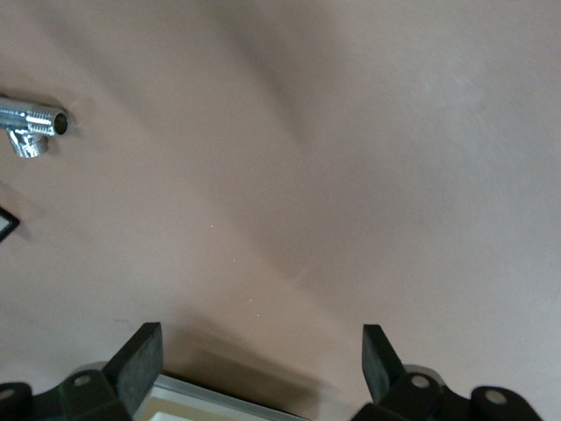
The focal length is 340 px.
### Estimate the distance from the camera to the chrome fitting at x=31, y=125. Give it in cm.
21.5 centimetres

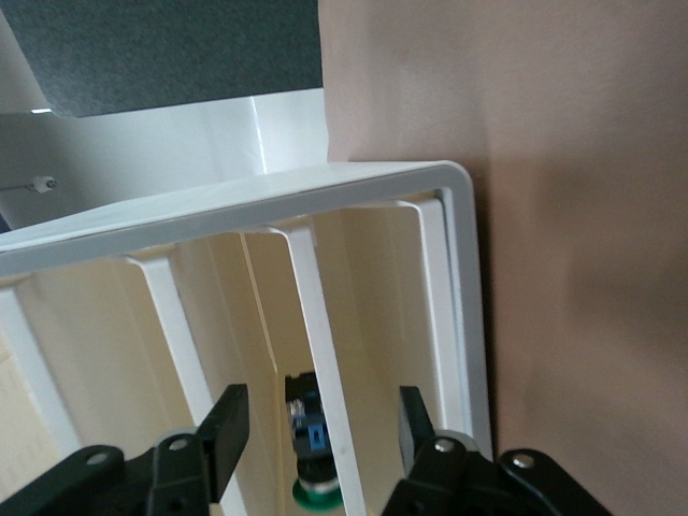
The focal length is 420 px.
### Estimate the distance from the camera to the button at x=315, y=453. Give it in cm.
24.3 centimetres

